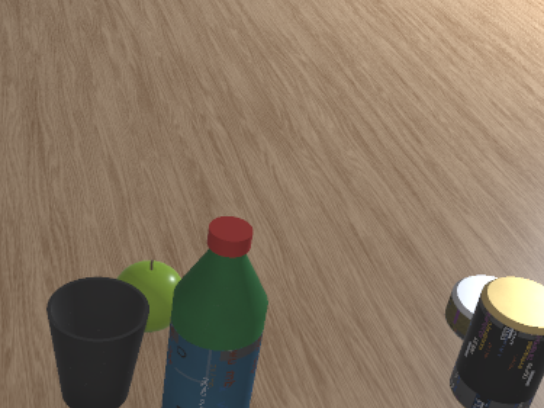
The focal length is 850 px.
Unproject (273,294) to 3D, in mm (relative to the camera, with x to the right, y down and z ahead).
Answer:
(1, 89, 835)

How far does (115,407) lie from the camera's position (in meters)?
0.677

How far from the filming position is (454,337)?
0.818 meters

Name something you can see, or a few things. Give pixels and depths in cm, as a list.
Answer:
- can (507, 349): 68.3 cm
- bottle (213, 349): 58.2 cm
- cup (96, 360): 62.9 cm

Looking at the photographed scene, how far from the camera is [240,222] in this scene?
0.576 m

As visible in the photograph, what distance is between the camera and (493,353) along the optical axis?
0.691 metres

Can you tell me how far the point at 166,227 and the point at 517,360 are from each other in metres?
0.397

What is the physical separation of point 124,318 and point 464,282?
1.142 ft

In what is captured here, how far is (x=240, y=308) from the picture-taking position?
1.885ft

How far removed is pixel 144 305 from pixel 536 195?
0.622 meters

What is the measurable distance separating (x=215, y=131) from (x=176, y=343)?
0.540 metres

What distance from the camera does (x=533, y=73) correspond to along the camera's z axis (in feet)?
4.771

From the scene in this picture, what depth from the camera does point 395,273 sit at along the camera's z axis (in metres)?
0.894

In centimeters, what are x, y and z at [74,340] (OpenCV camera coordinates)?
(-14.3, 9.9, 61.7)

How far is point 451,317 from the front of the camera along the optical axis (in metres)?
0.820
